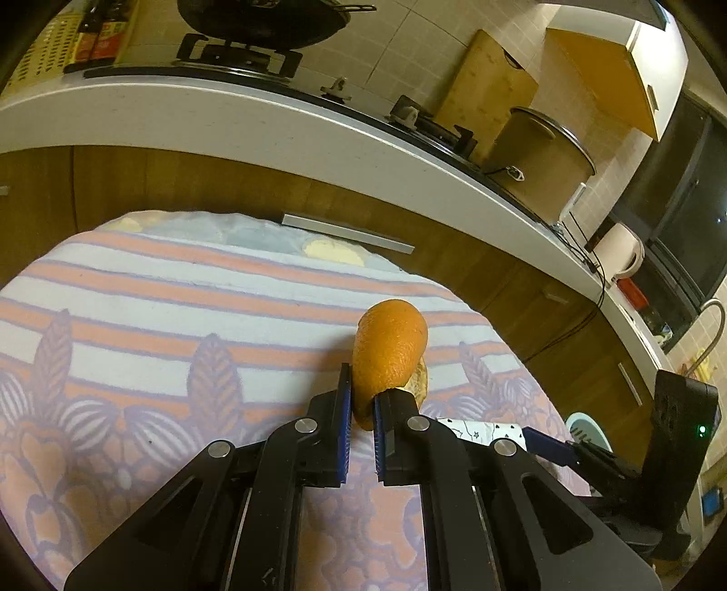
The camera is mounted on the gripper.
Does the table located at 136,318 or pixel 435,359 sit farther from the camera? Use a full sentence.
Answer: From the camera's viewpoint, the farther of the table located at 136,318 and pixel 435,359 is pixel 435,359.
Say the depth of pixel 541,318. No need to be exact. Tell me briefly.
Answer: Pixel 541,318 appears at a camera distance of 57 cm.
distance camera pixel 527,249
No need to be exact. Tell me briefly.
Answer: The camera's distance to pixel 527,249 comes out to 35 cm.
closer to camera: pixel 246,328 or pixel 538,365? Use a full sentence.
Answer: Of pixel 246,328 and pixel 538,365, the shallower in depth is pixel 246,328.
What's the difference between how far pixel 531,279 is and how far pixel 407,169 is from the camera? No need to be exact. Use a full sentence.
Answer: The front-to-back separation from pixel 407,169 back to pixel 531,279 is 21 cm.
